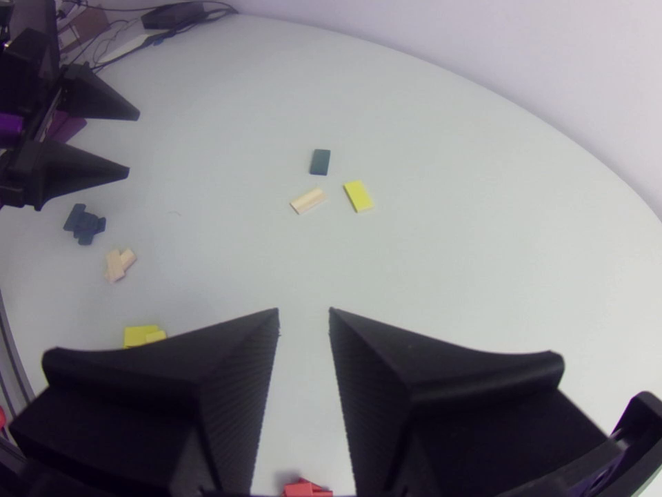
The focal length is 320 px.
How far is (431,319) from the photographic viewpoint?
0.30m

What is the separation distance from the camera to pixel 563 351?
27.1 centimetres

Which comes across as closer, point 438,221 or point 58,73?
point 58,73

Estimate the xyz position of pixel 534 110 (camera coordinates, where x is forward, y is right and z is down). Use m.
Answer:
(0.487, 0.410, -0.265)

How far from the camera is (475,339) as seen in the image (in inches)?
11.19

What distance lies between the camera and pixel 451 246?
337mm

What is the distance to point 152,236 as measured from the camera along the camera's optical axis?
34.0 centimetres

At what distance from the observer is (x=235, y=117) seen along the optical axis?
44.8 cm

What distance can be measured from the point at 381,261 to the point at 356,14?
59.1 centimetres

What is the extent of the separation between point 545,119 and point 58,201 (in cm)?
90.6

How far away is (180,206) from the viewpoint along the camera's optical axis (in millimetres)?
361

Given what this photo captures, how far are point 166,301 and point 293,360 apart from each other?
149 millimetres

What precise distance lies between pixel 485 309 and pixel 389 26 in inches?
23.43

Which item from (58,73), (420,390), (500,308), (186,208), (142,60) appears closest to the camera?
(420,390)

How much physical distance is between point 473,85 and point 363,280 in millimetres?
471

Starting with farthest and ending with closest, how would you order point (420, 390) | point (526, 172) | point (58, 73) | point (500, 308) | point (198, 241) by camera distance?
point (526, 172) → point (198, 241) → point (500, 308) → point (58, 73) → point (420, 390)

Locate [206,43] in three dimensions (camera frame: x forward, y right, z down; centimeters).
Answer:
(62.0, -30.3, -51.1)

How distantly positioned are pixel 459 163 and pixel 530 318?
22.5 centimetres

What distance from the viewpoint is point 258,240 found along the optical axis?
1.110 ft

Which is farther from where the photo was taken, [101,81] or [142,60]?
[142,60]

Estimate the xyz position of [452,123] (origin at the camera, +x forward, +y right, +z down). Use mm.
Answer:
(446, 196, -195)

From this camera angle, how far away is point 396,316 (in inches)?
11.72

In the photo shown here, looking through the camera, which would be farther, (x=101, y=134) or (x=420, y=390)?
(x=101, y=134)
